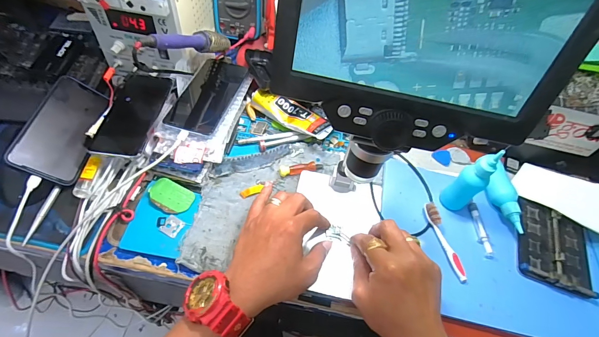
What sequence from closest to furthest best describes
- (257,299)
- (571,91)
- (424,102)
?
(424,102) → (257,299) → (571,91)

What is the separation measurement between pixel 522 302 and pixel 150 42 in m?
0.56

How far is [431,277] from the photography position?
1.085 feet

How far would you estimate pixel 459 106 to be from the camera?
0.21 metres

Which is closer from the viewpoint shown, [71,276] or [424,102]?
[424,102]

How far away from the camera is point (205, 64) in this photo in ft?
1.80

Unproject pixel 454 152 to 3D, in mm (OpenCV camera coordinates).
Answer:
(259, -26, 524)

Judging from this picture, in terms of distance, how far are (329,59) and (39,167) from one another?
1.381ft

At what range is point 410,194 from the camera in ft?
1.51

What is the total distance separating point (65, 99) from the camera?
0.46m

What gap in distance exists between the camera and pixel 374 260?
33.3cm

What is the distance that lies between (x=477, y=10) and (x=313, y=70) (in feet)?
0.33

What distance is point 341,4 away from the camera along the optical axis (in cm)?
18.8

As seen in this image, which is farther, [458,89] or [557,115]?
[557,115]

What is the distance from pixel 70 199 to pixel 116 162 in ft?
0.25

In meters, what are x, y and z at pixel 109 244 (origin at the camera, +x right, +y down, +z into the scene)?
(-0.244, 0.098, 0.403)

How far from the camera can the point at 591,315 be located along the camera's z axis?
394 millimetres

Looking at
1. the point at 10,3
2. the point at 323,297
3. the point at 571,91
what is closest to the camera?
the point at 323,297

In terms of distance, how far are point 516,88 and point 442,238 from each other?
27.2 cm

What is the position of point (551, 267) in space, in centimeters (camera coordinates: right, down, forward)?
(32.9, 12.9, 40.9)

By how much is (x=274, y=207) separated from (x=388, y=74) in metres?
0.22

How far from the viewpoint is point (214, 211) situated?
431 mm

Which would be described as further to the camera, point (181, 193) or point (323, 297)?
point (181, 193)
